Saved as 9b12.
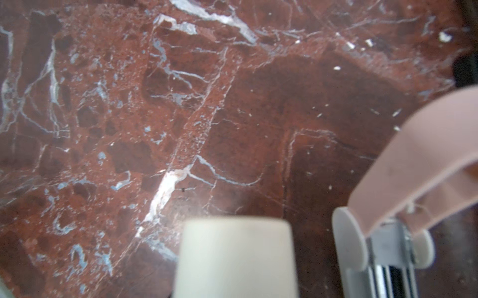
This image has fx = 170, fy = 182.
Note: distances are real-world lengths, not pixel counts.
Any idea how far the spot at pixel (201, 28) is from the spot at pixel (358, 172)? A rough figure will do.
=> about 0.14 m
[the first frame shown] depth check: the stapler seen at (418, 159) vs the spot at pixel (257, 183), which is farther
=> the spot at pixel (257, 183)
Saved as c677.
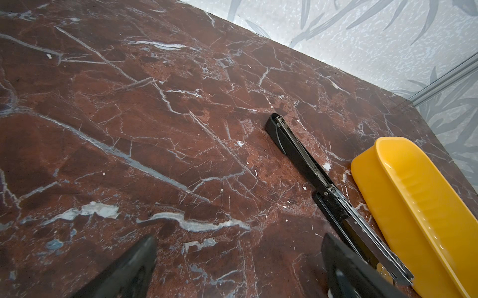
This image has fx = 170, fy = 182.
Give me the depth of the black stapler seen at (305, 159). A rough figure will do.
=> about 0.26 m
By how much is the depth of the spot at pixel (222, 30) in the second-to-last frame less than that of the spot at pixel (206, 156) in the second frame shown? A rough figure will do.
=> 0.11 m
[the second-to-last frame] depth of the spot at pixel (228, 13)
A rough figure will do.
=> about 0.12 m
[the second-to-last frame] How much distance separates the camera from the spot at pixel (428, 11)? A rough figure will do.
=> about 0.11 m
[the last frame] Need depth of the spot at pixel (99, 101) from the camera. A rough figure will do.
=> about 0.22 m
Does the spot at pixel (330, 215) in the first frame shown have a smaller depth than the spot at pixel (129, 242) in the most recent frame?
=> yes
